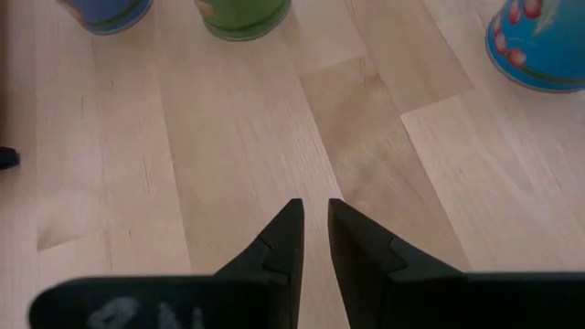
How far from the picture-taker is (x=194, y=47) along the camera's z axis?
212 mm

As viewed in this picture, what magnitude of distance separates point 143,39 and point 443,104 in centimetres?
21.5

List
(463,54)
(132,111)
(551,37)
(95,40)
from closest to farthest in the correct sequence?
(551,37) < (463,54) < (132,111) < (95,40)

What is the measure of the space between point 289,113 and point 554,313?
0.162 m

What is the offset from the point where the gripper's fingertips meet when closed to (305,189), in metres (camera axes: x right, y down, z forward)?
(-0.003, -0.004, 0.060)

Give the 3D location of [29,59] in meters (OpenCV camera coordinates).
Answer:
(-0.209, -0.083, 0.233)

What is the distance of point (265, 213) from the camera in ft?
0.551

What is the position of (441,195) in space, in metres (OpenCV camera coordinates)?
(0.079, 0.016, 0.157)

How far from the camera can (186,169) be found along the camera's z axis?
0.603 ft

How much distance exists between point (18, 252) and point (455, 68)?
0.960 ft

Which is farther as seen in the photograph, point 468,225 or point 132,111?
point 132,111

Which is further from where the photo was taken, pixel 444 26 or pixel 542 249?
pixel 444 26

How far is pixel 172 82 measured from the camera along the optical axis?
0.206 m

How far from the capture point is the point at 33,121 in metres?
0.214

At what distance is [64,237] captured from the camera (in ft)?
0.596

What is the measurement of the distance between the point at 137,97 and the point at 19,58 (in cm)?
12.0

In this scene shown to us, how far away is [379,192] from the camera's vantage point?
0.163 m

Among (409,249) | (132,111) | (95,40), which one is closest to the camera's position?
(409,249)

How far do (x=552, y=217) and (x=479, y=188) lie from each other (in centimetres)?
3.5

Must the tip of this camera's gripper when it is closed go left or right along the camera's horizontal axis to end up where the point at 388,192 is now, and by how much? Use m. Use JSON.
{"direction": "right", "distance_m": 0.042}

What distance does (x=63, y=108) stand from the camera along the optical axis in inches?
8.39

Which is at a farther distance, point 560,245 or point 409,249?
point 560,245

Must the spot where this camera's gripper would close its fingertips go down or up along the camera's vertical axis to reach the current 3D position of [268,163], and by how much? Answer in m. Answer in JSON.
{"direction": "up", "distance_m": 0.019}

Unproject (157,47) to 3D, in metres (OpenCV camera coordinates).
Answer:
(-0.100, -0.087, 0.218)

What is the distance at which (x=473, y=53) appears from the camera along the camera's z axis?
0.180m

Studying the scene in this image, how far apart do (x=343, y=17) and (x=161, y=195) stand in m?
0.167

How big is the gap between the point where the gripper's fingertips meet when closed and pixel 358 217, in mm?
23
